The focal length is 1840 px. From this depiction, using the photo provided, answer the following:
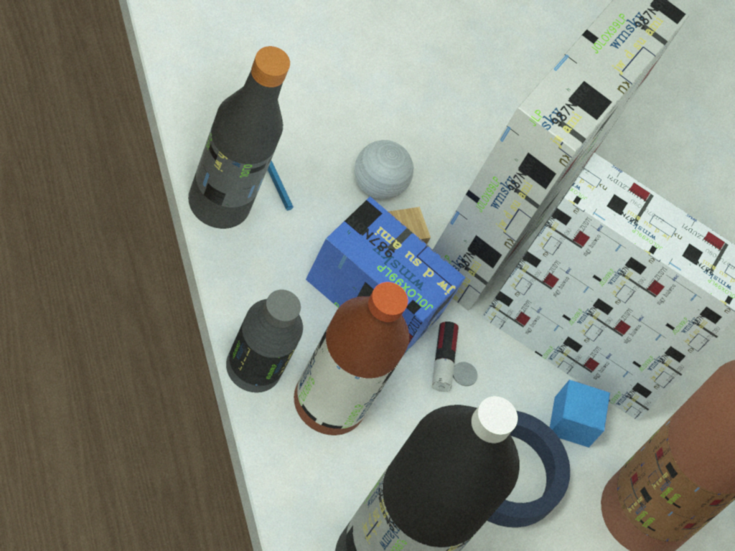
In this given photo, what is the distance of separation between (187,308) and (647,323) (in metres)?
1.061

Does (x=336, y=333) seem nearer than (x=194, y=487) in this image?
Yes

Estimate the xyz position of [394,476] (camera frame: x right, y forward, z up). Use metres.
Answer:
(0.021, 1.427, -0.156)

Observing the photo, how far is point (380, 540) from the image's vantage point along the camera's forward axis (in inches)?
58.25

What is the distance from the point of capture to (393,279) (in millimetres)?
1644

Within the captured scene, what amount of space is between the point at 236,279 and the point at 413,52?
1.105 ft

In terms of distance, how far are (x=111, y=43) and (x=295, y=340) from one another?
4.158 ft

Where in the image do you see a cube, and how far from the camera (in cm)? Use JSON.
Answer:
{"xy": [579, 413], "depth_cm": 167.4}

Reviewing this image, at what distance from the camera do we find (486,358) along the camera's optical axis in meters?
1.724

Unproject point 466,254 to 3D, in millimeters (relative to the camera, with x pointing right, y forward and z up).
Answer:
(90, 1684, 19)

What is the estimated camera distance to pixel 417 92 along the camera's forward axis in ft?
6.075

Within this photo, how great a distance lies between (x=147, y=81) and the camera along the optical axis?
1774 mm

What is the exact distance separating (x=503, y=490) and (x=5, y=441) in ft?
3.812

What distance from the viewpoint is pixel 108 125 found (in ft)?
8.752

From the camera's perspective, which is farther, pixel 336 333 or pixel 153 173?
pixel 153 173

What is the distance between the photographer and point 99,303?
2.526 meters

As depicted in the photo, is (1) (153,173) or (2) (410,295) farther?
(1) (153,173)

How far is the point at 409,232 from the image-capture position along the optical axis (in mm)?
1673

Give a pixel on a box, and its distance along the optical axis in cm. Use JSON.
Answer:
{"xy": [554, 138], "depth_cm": 150.7}
